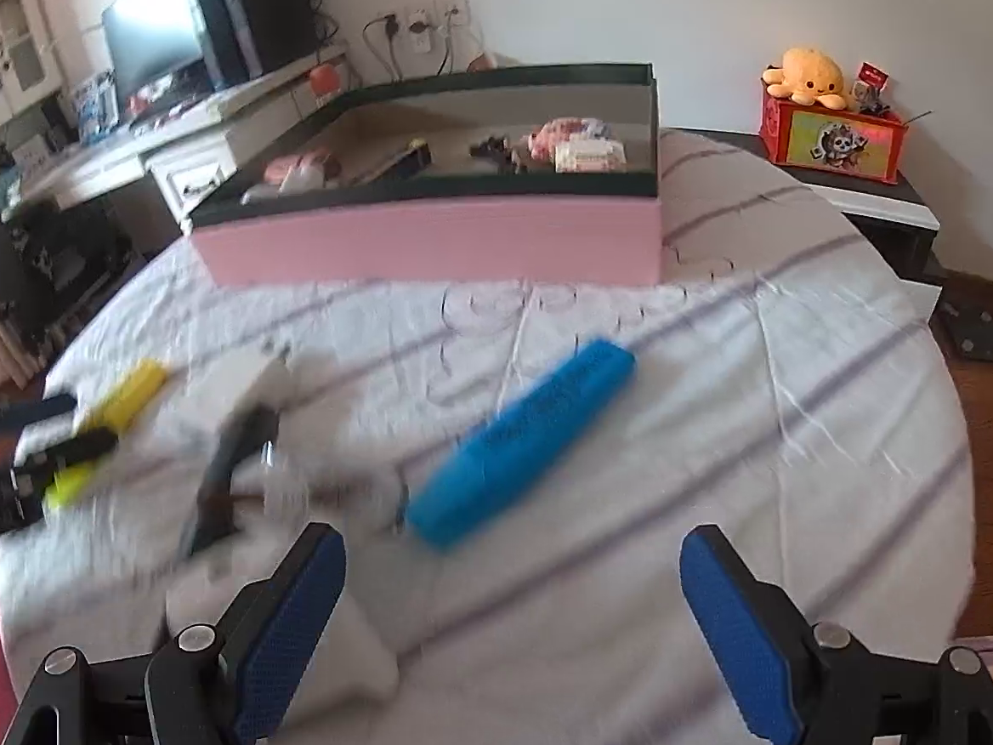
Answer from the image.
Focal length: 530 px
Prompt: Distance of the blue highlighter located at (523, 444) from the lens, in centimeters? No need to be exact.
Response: 17 centimeters

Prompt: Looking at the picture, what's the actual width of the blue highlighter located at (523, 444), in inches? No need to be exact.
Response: 1 inch

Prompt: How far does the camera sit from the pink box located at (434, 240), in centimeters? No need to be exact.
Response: 25 centimeters

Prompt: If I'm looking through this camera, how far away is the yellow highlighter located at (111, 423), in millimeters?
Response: 220 millimeters

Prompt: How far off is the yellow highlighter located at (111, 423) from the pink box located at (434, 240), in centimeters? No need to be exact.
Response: 20 centimeters

